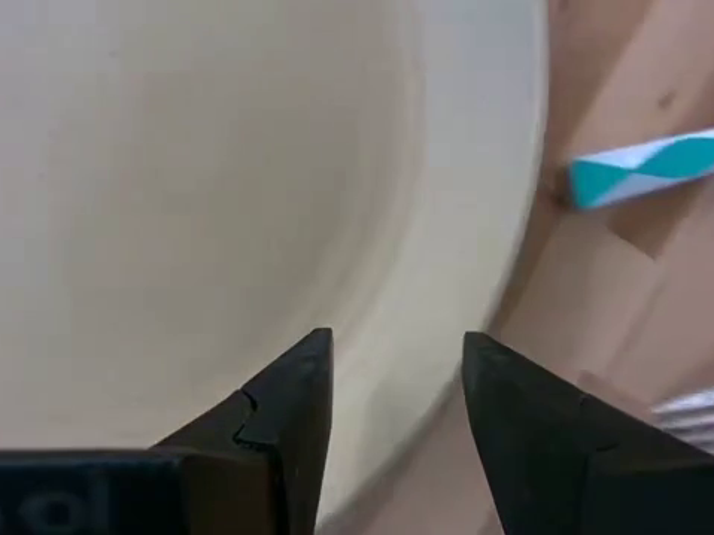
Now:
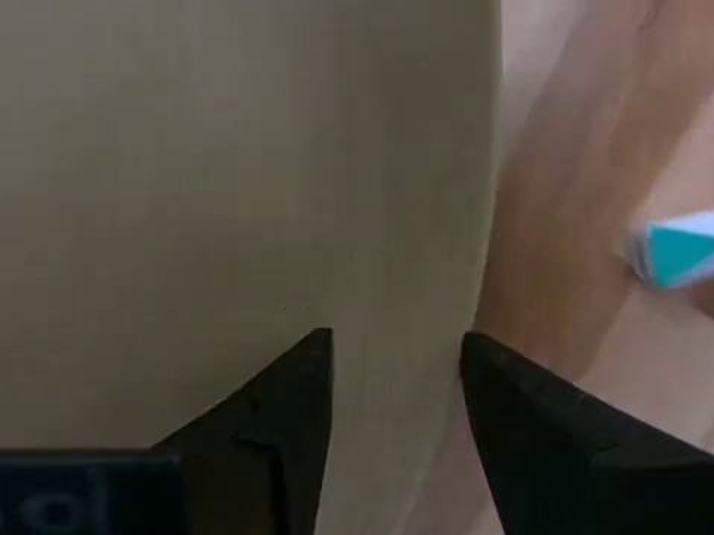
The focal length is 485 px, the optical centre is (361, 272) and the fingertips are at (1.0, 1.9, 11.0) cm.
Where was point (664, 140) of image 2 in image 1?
[583, 92]
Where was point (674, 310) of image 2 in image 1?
[593, 230]
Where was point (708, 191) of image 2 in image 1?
[619, 133]
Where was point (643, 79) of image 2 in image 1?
[563, 43]
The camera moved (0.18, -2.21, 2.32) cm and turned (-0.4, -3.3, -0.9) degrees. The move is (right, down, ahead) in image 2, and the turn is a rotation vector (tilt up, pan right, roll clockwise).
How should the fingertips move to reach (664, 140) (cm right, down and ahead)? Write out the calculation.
Same point in image 1: (583, 92)
Lens distortion: small
Without the rotation = (583, 92) rotated by (0.4, 3.3, 0.9) degrees = (621, 87)
Parallax in y = 87 - 140 = -53 px
Pixels from centre = 87 - 272 = -185 px
Depth = (focal length * move down - pixels from centre * move ahead) / parallax = (485 * (-2.21) - (-185) * 2.32) / (-53) = (-1071.85 - (-429.2)) / (-53) = -642.65 / (-53) = 12.1 cm
Right of the camera = (x - centre x) * depth / focal length = (664 - 361) * 12.1 / 485 = 7.6 cm
Down from the camera = (y - centre y) * depth / focal length = (140 - 272) * 12.1 / 485 = -3.3 cm
Offset = (right, down, depth) - fingertips = (7.6, -3.3, 12.1) - (1.0, 1.9, 11.0) = (6.6, -5.2, 1.1) cm
Between the fingers? no
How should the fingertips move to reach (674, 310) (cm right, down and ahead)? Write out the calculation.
Same point in image 1: (593, 230)
Lens distortion: small
Without the rotation = (593, 230) rotated by (0.4, 3.3, 0.9) degrees = (629, 229)
Parallax in y = 229 - 310 = -81 px
Pixels from centre = 229 - 272 = -43 px
Depth = (focal length * move down - pixels from centre * move ahead) / parallax = (485 * (-2.21) - (-43) * 2.32) / (-81) = (-1071.85 - (-99.76)) / (-81) = -972.09 / (-81) = 12.0 cm
Right of the camera ≈ 7.9 cm
Down from the camera ≈ 1.0 cm
Offset = (right, down, depth) - fingertips = (7.9, 1.0, 12.0) - (1.0, 1.9, 11.0) = (6.9, -0.9, 1.0) cm
Between the fingers? no
